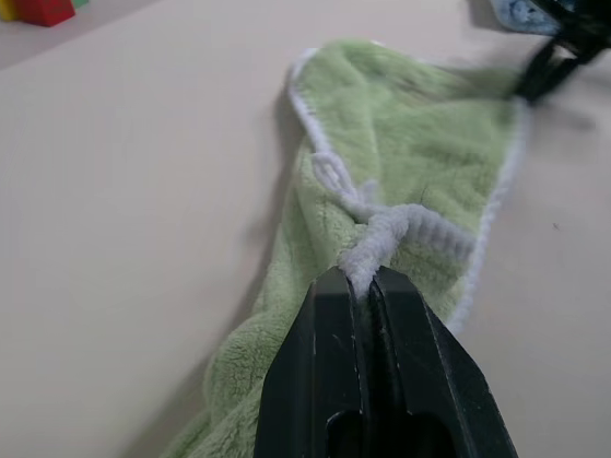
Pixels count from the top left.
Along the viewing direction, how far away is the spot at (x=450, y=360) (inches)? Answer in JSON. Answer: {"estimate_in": 2.6}
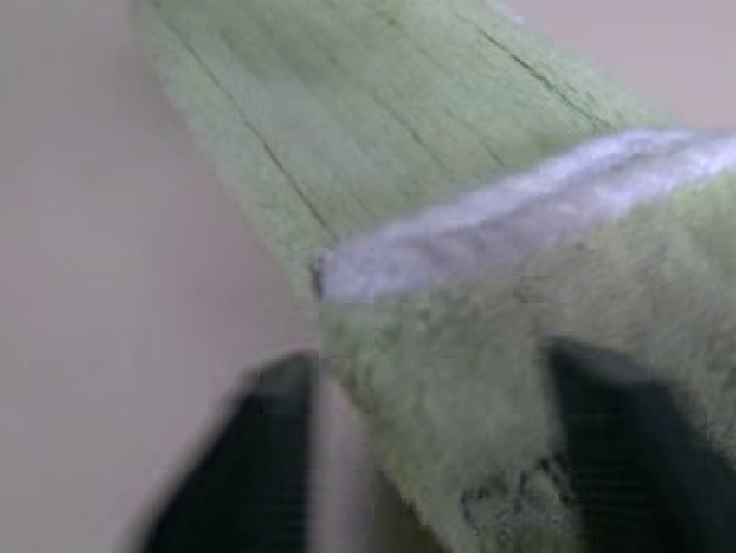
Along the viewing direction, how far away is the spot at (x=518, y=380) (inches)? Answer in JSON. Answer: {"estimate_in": 4.0}
